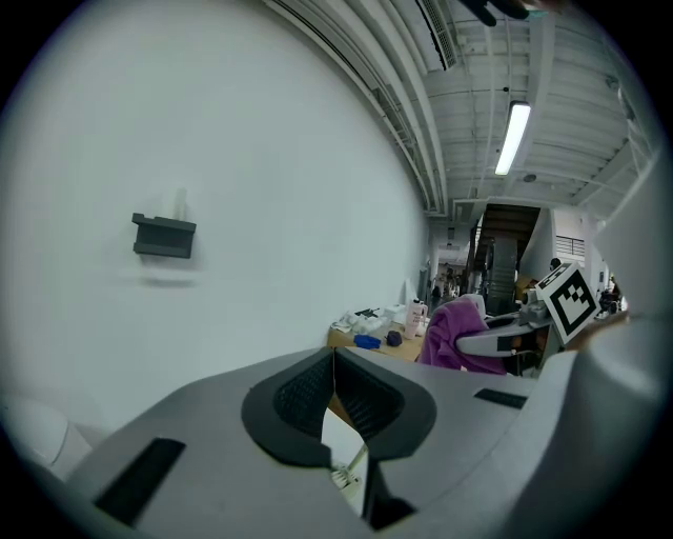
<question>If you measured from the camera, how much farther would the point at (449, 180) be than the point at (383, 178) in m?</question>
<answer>0.8 meters</answer>
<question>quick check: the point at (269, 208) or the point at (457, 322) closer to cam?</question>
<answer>The point at (457, 322)</answer>
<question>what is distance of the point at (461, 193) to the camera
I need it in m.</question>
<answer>2.3 meters</answer>
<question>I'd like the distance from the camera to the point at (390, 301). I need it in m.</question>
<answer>1.7 meters</answer>
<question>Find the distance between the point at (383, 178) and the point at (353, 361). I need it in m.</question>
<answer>1.5 meters</answer>
